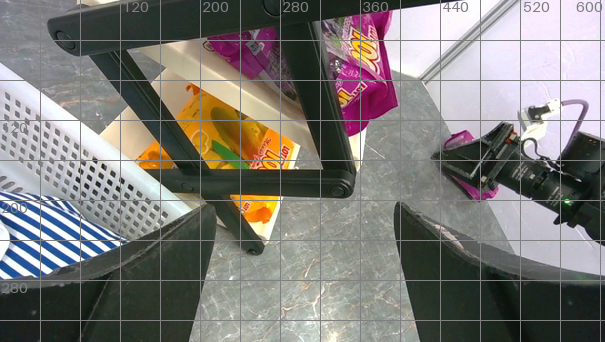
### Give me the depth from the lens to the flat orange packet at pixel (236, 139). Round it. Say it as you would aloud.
thirty-nine centimetres

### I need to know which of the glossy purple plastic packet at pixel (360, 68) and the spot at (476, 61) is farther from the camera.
the spot at (476, 61)

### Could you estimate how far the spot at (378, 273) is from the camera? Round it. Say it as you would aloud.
fifty-one centimetres

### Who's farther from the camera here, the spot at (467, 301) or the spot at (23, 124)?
the spot at (23, 124)

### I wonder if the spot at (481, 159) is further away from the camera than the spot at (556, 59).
no

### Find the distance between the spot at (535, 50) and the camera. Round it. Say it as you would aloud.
seventy-nine centimetres

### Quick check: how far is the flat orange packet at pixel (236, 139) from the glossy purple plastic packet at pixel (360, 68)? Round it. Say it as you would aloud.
twenty-one centimetres

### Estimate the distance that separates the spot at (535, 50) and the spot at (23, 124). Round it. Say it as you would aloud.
one hundred three centimetres

